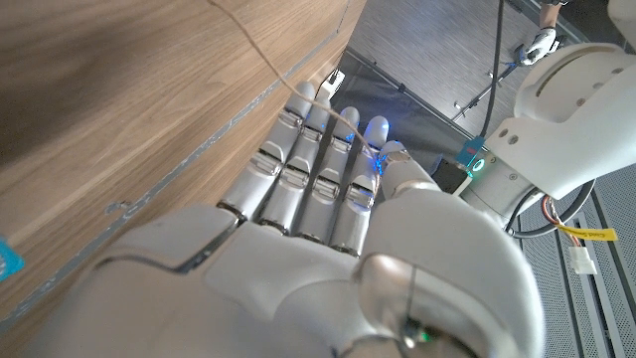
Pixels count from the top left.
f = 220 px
Input: For this image, determine the depth of the point at (211, 102). Give it in m. Just the number.
Output: 0.281
Input: I want to know how far the point at (393, 89) is from the point at (211, 102). Give it in m. Just the number.
Output: 0.910
Input: Please verify whether the lens is less than 0.12 m from the point at (174, 147). Yes or no?
Output: no
Input: Report the depth value at the point at (393, 89). Give it in m. Just the number.
Output: 1.002
